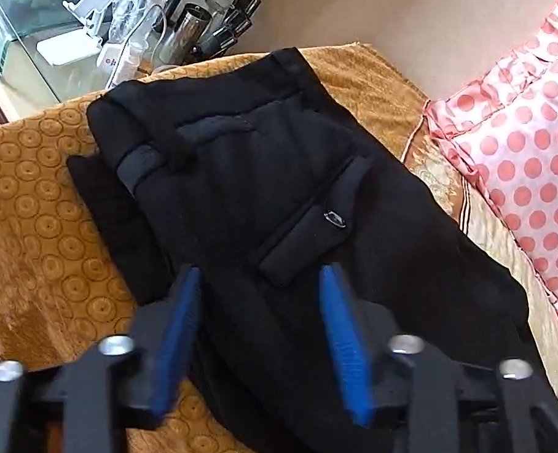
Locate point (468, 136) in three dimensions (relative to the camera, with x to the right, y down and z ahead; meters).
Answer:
(0.281, -0.125, 0.496)

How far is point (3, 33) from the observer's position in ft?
1.540

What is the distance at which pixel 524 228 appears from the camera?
1.560 ft

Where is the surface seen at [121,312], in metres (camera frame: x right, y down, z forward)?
(-0.061, 0.035, 0.136)

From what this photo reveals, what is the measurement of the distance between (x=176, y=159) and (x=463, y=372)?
125 millimetres

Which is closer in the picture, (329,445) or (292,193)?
(329,445)

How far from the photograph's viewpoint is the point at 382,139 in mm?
365

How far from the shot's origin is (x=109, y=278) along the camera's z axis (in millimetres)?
139

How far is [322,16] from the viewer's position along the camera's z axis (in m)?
0.619

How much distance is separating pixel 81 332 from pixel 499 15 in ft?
2.218

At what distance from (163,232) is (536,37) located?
24.62 inches

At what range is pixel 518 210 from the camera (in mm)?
470

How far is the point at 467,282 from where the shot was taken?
28.0cm

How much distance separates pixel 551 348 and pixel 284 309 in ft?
1.567

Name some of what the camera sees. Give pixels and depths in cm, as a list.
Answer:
- orange patterned cover [37, 210]: 13.2 cm
- black pants [300, 210]: 18.5 cm

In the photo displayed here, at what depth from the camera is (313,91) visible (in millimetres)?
266

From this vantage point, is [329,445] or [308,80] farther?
[308,80]

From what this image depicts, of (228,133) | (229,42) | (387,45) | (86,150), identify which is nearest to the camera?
(86,150)
